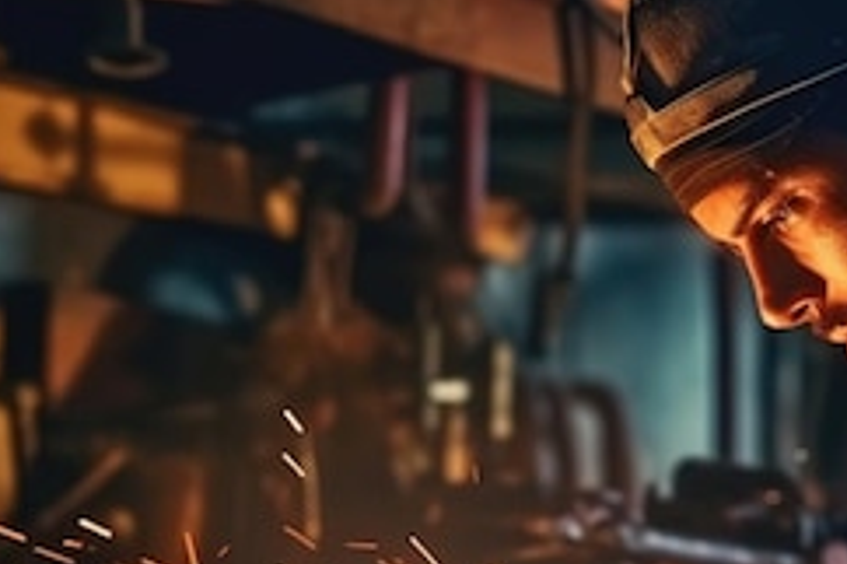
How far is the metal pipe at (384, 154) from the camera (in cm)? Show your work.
Opposite edges: (395, 73), (383, 217)
Actual span ≈ 33.9 cm
Span in the image = sqrt((395 - 383)^2 + (217 - 73)^2) = 144 px
Focal length ≈ 2020 px
Depth = focal length * actual span / span in the image = 2020 * 33.9 / 144 = 475.5 cm
